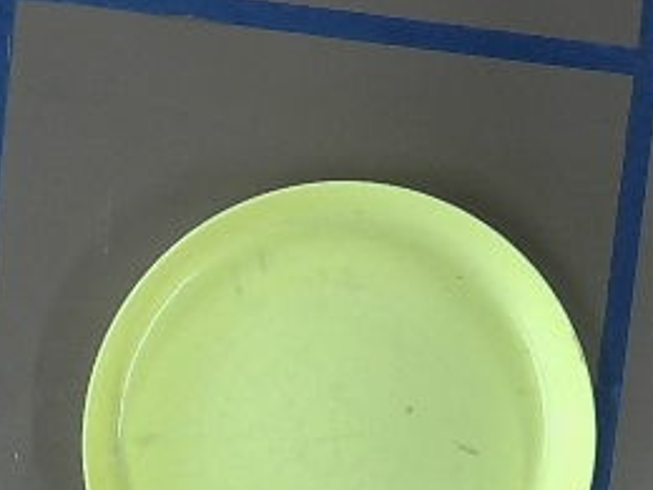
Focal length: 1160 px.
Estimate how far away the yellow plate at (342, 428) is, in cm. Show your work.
Real span ≈ 18.6 cm
Edges: (84, 438), (593, 438)
Apparent span = 593 - 84 = 509 px
Depth = focal length * real span / apparent span = 1160 * 18.6 / 509 = 42.4 cm
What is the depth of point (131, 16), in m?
0.409
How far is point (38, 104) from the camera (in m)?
0.409
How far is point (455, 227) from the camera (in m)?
0.415
